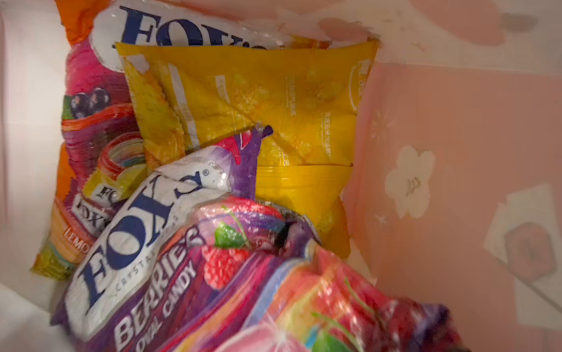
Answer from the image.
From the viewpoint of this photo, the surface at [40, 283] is 7 in away.
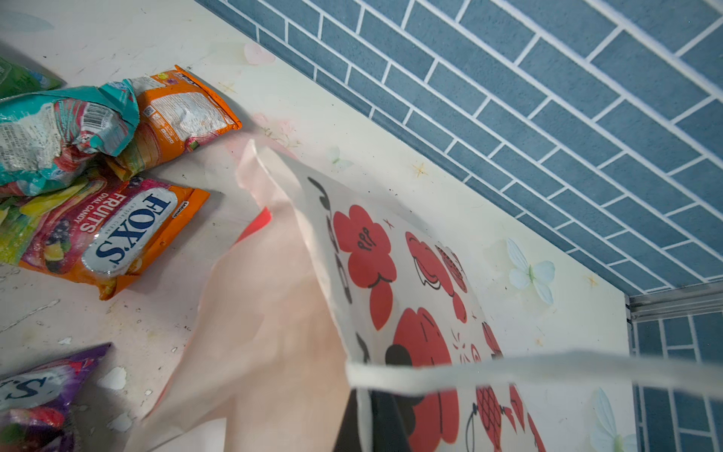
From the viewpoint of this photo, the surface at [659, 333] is 19 in away.
